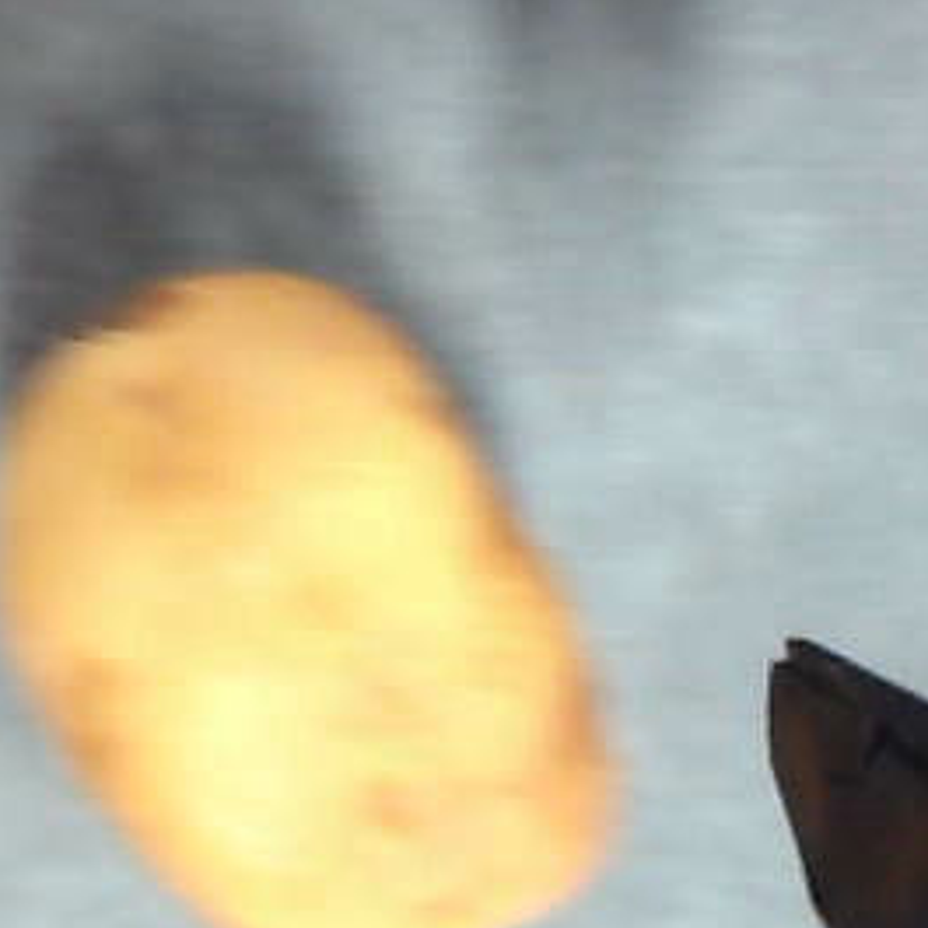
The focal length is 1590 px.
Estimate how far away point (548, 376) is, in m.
0.229
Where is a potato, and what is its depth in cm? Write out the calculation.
Location: (288, 632)
Opposite edges: (72, 761), (505, 511)
Span in pixels = √((505 - 72)² + (761 - 511)²) = 500 px
Actual span ≈ 5.4 cm
Depth = focal length · actual span / span in pixels = 1590 · 5.4 / 500 = 17.2 cm
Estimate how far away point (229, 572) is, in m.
0.161
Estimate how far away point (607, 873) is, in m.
0.246
